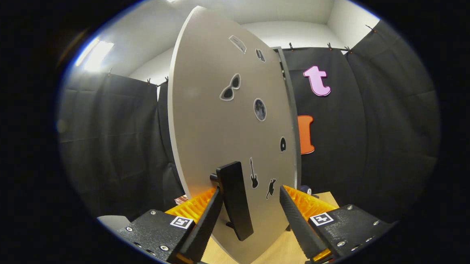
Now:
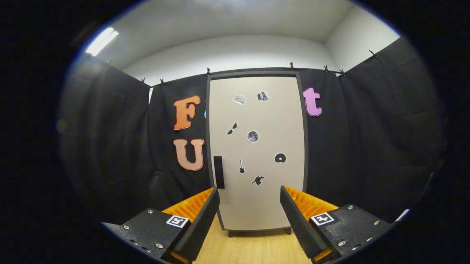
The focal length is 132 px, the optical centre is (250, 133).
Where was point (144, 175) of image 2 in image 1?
[153, 168]
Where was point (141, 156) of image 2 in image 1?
[150, 150]
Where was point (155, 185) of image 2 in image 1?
[165, 177]
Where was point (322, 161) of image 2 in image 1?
[336, 148]
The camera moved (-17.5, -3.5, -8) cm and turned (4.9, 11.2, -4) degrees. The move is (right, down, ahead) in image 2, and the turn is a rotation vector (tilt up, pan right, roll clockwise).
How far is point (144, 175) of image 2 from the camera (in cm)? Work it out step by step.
Match in image 1: (153, 168)
Lens distortion: too large to triangulate
Depth by eye ≈ 79.5 cm
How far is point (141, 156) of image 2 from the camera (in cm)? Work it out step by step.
Match in image 1: (150, 150)
Lens distortion: too large to triangulate
Depth by eye ≈ 82.8 cm
